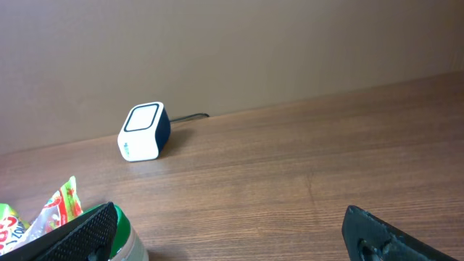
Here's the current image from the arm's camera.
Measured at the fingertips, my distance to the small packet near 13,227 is 0.39 meters.
